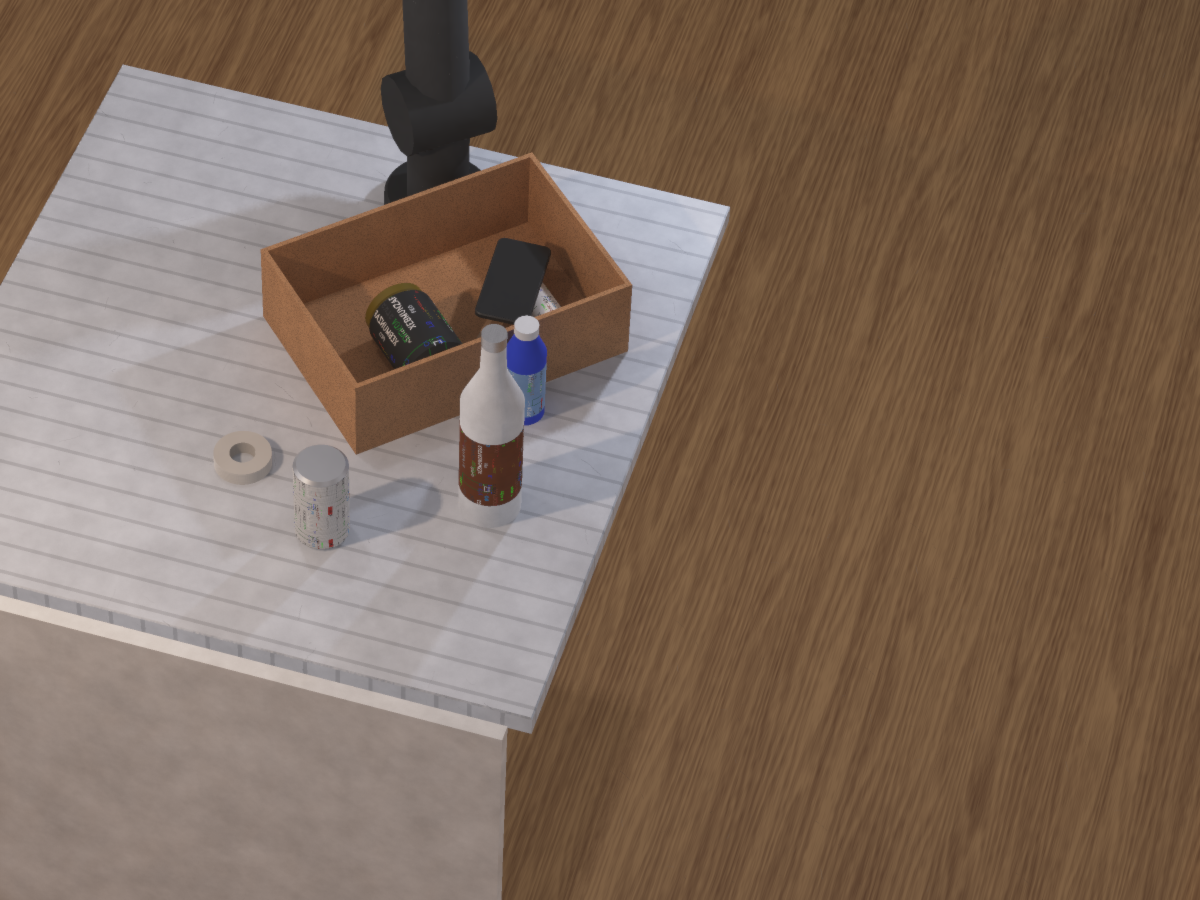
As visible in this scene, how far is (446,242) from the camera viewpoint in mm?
4965

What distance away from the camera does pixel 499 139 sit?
6.256 meters

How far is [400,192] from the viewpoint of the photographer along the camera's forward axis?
16.406 feet

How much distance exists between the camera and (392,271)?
16.245 feet

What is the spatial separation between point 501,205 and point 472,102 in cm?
17.1

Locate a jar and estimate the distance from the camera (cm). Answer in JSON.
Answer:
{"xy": [408, 325], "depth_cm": 477.6}

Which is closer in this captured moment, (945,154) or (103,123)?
(103,123)

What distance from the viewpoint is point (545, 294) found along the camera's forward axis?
15.978 feet

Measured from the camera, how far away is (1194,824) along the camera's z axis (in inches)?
213.04

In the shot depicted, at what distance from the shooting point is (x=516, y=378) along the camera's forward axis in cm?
473.0

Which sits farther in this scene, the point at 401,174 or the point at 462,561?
the point at 401,174

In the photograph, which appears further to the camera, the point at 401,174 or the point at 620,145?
the point at 620,145

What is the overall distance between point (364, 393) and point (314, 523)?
17.7 cm

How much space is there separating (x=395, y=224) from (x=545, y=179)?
0.648ft

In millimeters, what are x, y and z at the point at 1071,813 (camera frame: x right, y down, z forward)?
(655, 505, 5415)

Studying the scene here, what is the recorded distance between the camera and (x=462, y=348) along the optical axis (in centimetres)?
470.9

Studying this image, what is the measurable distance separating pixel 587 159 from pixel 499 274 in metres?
1.392

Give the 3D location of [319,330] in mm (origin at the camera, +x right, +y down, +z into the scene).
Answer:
(-339, -145, 4719)
